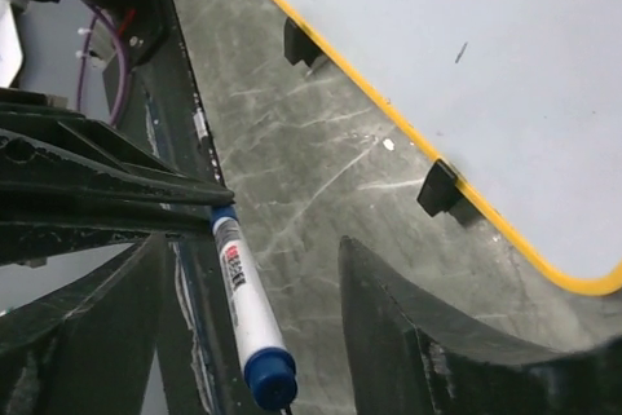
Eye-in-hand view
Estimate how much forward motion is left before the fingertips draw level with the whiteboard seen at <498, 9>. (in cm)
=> 9.5 cm
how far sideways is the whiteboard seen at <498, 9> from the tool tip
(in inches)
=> right 3.6 in
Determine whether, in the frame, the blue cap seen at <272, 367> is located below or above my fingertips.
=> below
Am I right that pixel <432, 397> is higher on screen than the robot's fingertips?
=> no
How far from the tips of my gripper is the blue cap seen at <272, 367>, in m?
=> 0.056 m
